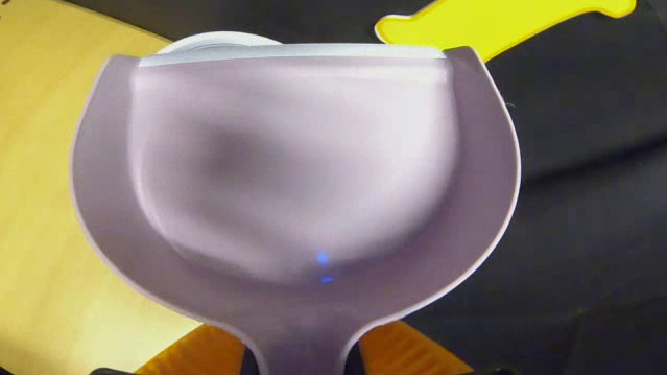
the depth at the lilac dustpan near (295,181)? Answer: about 16.6cm
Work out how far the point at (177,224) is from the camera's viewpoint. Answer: about 15.4cm
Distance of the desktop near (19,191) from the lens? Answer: about 35.4cm
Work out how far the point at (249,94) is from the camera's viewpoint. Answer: about 16.3cm
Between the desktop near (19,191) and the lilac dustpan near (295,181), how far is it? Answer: about 51.2cm
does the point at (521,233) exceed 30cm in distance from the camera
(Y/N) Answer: Y
